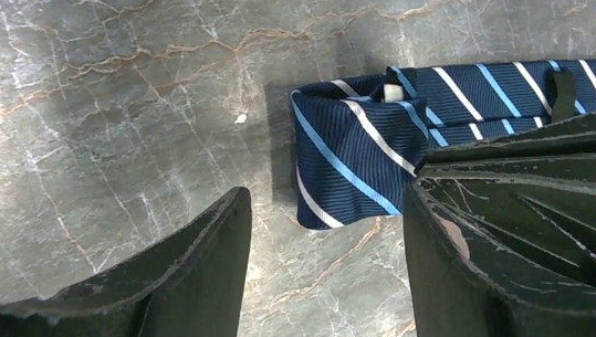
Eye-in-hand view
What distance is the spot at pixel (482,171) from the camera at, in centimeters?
15.6 centimeters.
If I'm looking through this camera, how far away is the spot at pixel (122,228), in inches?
6.9 inches.
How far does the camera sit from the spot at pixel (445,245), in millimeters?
94 millimeters.
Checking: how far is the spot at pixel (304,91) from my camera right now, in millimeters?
183 millimeters.
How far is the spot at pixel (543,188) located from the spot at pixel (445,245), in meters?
0.069 meters.
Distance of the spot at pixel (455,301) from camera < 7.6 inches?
Yep.
